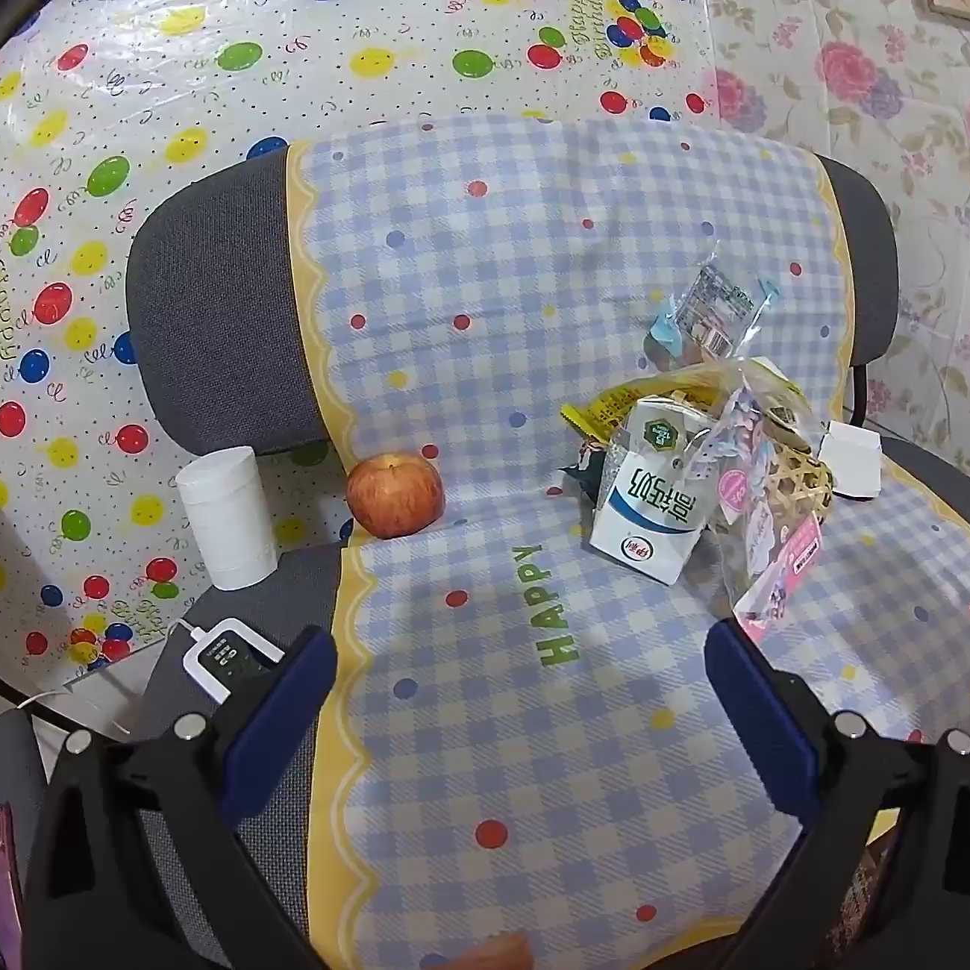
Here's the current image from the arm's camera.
Suppose the right side of the image were blacked out. Would the white paper roll @ [227, 519] be hidden?
Answer: No.
Cropping slivers off the image's upper edge, which object is lost sooner, the red apple @ [395, 497] or the white power strip @ [223, 657]?
Answer: The red apple.
Rotate the picture 90 degrees clockwise. Does the red apple @ [395, 497] end up below or above the white paper roll @ [227, 519]?
Answer: Below.
If I poke the white milk carton @ [652, 508] on its right side, will it slide toward the centre of the photo?
Answer: Yes.
